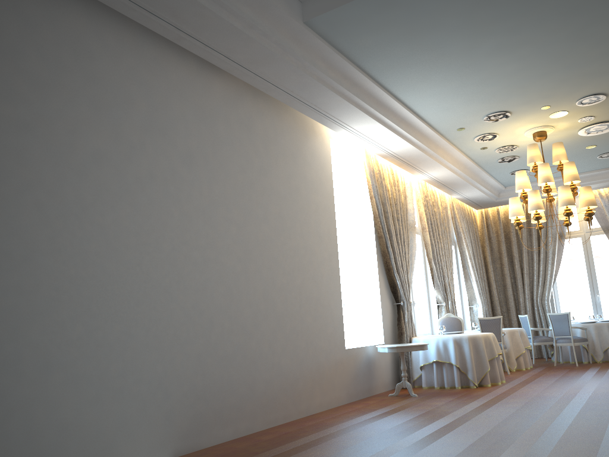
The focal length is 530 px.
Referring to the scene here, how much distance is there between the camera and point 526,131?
9.43m

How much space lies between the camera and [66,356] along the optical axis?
414 centimetres

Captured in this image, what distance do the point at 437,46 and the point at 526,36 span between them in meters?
1.03

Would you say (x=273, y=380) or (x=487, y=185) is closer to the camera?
(x=273, y=380)

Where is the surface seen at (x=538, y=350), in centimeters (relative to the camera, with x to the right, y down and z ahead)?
(599, 311, 1349)

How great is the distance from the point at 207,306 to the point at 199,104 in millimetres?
2247

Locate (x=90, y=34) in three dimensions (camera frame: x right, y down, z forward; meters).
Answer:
(-1.95, -1.77, 4.81)

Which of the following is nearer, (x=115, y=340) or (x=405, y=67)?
(x=115, y=340)

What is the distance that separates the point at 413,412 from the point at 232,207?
3.35 meters

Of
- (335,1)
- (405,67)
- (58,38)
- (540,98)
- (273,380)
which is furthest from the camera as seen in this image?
(540,98)

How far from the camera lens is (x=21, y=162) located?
13.4ft

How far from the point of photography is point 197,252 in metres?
5.54

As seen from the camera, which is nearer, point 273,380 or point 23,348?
point 23,348

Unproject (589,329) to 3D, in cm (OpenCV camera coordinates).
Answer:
(620, 219, 1147)

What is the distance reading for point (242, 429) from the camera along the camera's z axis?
569 cm

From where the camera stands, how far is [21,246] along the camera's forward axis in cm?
397

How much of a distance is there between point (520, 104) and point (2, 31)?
706 centimetres

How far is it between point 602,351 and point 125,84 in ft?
36.0

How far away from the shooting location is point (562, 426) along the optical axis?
518cm

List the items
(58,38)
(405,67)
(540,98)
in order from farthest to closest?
(540,98), (405,67), (58,38)

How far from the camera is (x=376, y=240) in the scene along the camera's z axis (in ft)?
30.6

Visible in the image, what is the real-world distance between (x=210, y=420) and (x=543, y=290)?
1083 centimetres

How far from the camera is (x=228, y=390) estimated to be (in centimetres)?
560
